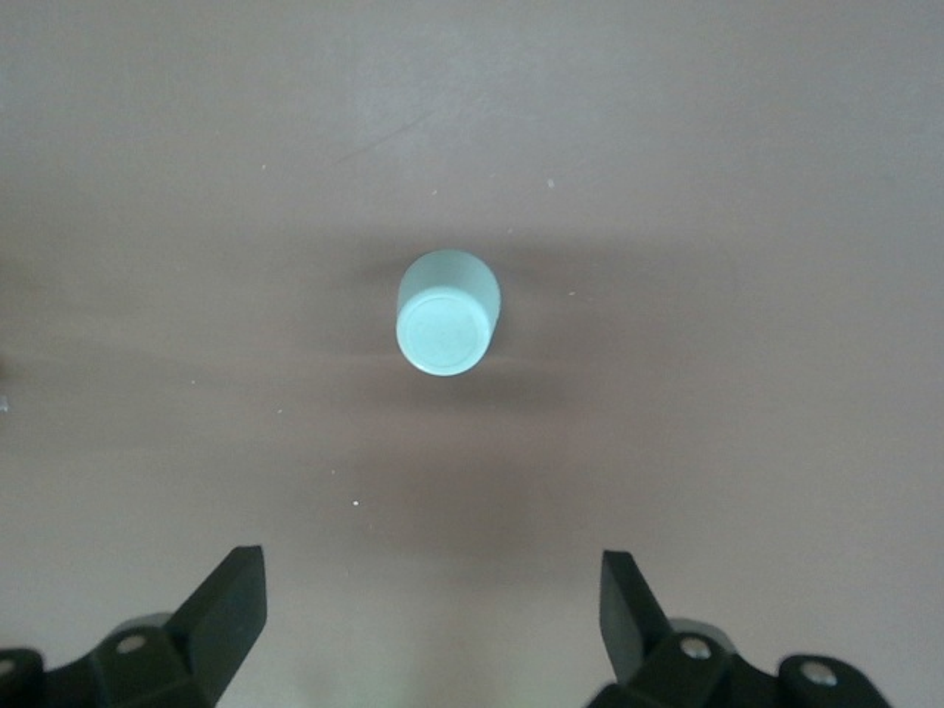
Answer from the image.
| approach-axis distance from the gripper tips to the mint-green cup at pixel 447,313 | 18.2 centimetres |
